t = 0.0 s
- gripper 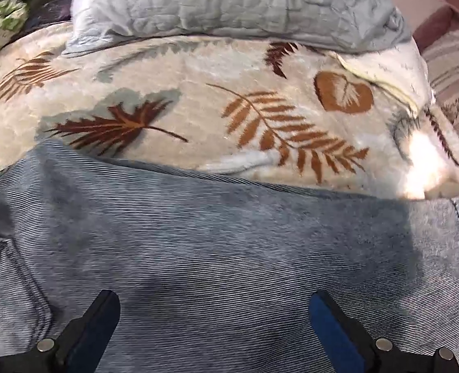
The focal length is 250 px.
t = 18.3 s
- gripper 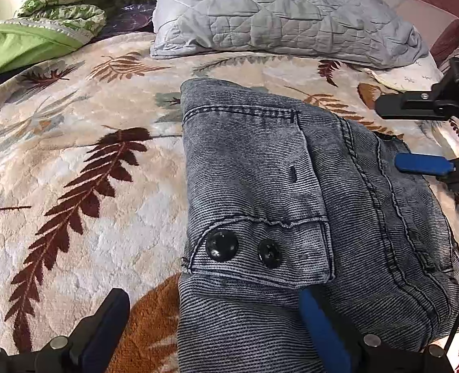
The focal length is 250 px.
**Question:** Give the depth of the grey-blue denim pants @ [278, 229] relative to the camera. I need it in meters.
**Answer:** Approx. 0.121 meters

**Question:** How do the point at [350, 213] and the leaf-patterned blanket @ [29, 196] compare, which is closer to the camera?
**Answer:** The point at [350, 213]

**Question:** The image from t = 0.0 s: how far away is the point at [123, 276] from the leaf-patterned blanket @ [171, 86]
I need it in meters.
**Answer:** Approx. 0.215 meters

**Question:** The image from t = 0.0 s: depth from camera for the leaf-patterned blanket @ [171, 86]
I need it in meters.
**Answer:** Approx. 0.263 meters

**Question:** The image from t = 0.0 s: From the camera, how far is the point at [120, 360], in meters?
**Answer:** Approx. 0.096 meters

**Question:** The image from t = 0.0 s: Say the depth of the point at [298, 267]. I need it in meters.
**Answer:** Approx. 0.147 meters

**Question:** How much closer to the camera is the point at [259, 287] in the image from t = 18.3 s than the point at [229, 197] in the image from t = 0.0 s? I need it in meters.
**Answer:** 0.067 meters

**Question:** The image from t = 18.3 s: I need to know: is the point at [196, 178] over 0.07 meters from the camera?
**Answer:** Yes

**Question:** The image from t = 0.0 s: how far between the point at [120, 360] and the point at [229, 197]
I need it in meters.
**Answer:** Approx. 0.122 meters

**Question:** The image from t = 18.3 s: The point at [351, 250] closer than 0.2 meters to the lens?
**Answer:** Yes

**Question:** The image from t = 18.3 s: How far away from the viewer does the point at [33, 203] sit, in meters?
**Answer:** Approx. 0.164 meters

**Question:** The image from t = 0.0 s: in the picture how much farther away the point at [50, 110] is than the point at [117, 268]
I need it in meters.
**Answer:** Approx. 0.088 meters

